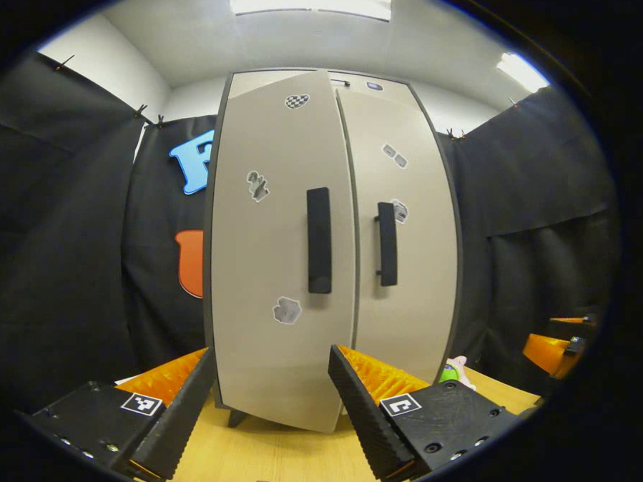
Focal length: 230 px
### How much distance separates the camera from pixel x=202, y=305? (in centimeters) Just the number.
75.5

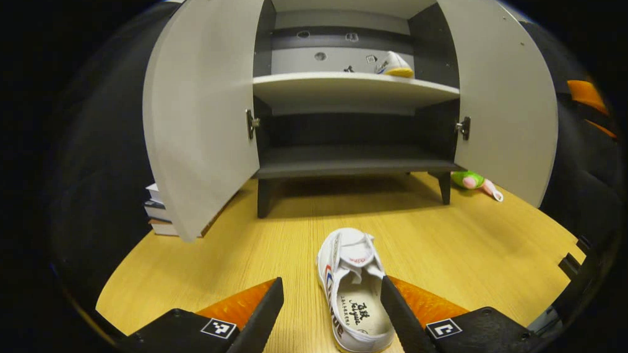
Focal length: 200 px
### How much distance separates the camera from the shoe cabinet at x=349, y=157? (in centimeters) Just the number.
42.1

